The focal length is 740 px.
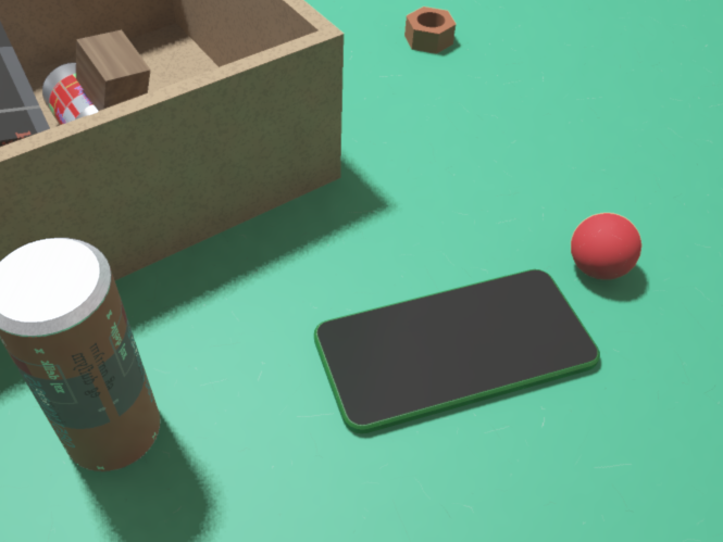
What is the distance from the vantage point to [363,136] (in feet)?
1.90

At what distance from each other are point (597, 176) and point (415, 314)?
0.20 m

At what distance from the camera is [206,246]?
49.9 centimetres

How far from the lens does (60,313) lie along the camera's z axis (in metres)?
0.29

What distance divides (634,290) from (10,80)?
1.316 ft

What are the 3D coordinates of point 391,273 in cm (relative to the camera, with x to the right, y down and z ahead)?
(2.0, 0.1, 49.0)

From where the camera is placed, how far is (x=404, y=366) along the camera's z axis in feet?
1.42

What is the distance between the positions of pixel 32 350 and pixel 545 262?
1.082 ft

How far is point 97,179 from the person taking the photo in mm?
415

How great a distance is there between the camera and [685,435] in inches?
16.63

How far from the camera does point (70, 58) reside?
626mm

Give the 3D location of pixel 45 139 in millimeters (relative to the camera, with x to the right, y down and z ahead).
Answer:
(-166, -69, 383)

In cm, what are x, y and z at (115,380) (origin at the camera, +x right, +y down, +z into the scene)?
(-11.4, 5.1, 33.8)

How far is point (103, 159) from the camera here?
1.339 feet

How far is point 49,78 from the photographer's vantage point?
541 millimetres

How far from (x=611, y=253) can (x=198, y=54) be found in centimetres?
38.5
